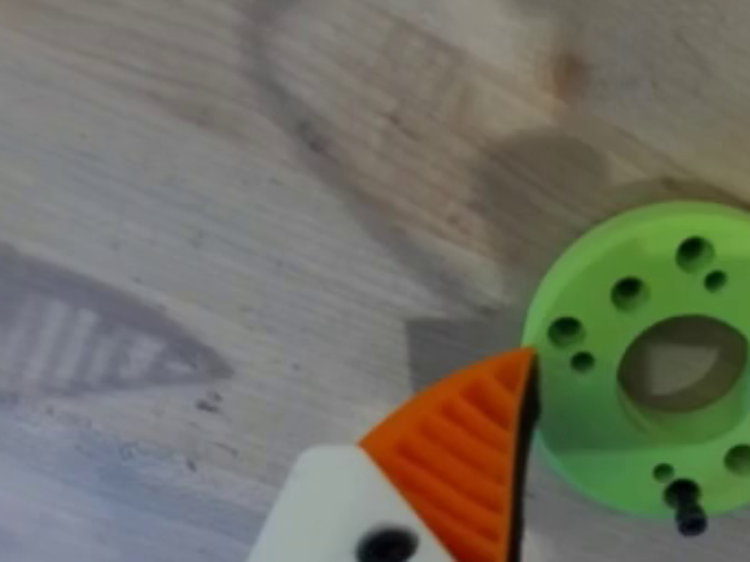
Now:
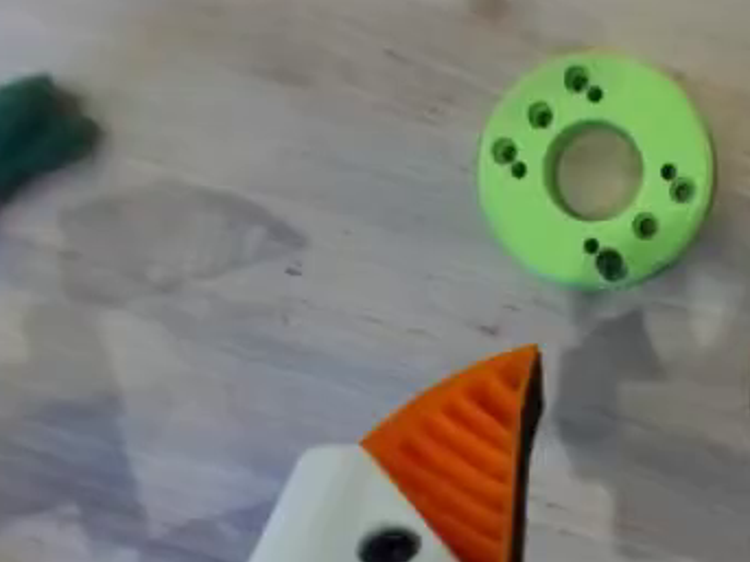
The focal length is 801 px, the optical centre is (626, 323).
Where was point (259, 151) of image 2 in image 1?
[158, 230]
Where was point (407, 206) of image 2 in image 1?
[395, 348]
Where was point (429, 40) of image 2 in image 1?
[462, 114]
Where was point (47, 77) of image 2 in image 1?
out of view
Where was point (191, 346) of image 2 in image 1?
[39, 480]
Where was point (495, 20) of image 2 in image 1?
[573, 106]
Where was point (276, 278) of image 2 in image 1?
[180, 412]
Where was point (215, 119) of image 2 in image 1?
[81, 165]
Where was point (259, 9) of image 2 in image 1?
out of view
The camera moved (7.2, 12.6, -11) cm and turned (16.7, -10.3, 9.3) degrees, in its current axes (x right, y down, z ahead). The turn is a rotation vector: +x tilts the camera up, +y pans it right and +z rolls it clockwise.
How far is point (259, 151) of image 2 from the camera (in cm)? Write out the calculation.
Same point in image 1: (158, 230)
Lens distortion: small
Without the rotation = (158, 230) rotated by (-16.7, 10.3, -9.3) degrees = (337, 525)
Parallax in y = 525 - 151 = 374 px
Pixels from centre = 525 - 323 = 202 px
Depth = (focal length × move down - pixels from centre × move ahead) / parallax = (801 × 12.6 - 202 × (-11)) / 374 = (10092.6 - (-2222)) / 374 = 12314.6 / 374 = 32.9 cm
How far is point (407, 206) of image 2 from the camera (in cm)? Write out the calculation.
Same point in image 1: (395, 348)
Lens distortion: small
Without the rotation = (395, 348) rotated by (-16.7, 10.3, -9.3) degrees = (563, 612)
Parallax in y = 612 - 206 = 406 px
Pixels from centre = 612 - 323 = 289 px
Depth = (focal length × move down - pixels from centre × move ahead) / parallax = (801 × 12.6 - 289 × (-11)) / 406 = (10092.6 - (-3179)) / 406 = 13271.6 / 406 = 32.7 cm
